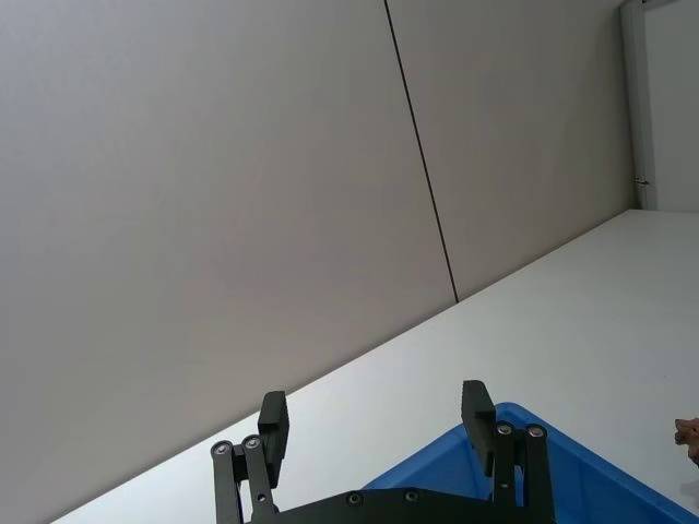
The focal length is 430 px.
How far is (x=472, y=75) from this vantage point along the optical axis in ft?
2.00

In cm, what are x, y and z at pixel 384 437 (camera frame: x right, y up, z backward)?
(3.4, -18.3, -43.2)

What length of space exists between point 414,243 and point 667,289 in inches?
12.66

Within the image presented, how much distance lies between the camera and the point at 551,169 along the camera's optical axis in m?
0.70

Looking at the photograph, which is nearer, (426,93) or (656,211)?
(426,93)

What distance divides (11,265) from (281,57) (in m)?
0.35

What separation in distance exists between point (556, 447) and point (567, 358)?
20.4cm

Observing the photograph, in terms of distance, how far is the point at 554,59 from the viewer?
0.67 meters

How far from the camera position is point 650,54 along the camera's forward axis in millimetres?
679

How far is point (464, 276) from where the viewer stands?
0.67 meters

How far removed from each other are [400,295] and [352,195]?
0.16 meters

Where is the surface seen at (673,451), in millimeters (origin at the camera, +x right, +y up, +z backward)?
(248, -151, -329)

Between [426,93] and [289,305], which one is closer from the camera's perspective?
[289,305]

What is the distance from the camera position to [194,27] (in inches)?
17.67

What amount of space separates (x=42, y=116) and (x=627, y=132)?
872 mm

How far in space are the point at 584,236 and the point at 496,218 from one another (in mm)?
199

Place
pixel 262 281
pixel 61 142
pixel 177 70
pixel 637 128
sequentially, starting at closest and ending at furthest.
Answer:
1. pixel 61 142
2. pixel 177 70
3. pixel 262 281
4. pixel 637 128

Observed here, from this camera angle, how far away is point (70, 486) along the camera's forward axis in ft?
1.50

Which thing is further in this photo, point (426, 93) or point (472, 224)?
point (472, 224)

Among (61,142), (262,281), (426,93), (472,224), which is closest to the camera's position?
(61,142)

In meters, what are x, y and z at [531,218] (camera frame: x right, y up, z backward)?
(0.296, 0.060, -0.706)

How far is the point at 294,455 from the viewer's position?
44.1 cm

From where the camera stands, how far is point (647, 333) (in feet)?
1.53
